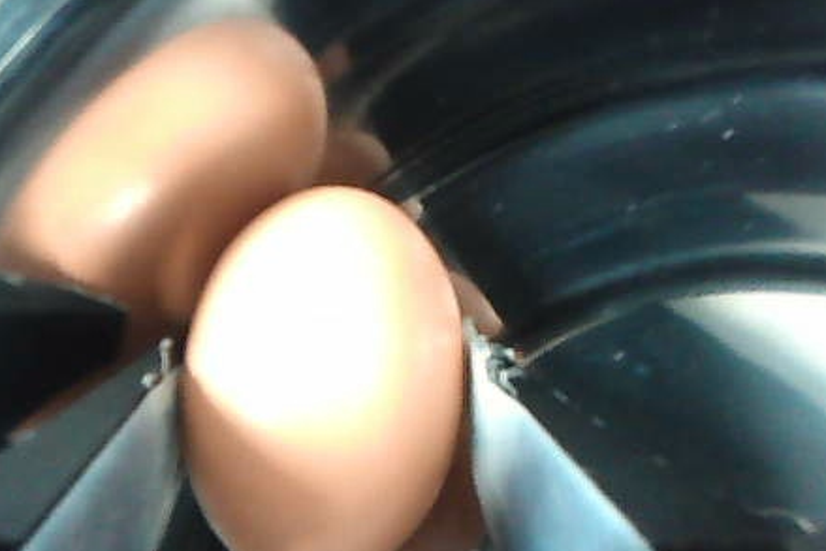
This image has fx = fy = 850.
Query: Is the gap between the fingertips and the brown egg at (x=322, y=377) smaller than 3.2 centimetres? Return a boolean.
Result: True
